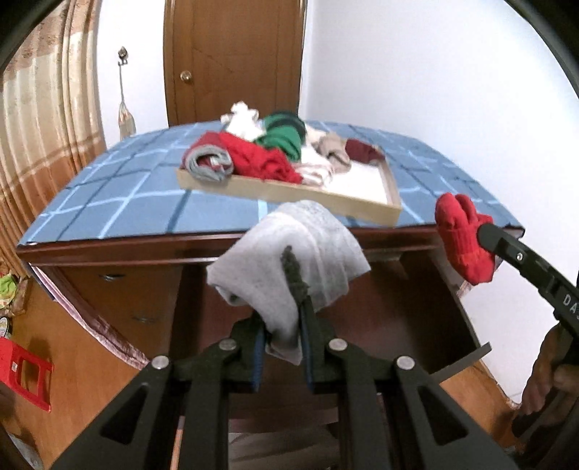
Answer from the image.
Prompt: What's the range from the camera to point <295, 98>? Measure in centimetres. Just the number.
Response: 128.6

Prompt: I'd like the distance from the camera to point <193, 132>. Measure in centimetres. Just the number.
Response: 52.3

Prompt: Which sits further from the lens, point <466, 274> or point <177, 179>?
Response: point <177, 179>

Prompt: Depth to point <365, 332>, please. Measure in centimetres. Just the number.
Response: 30.3

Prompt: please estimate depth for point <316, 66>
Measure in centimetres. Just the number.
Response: 108.4

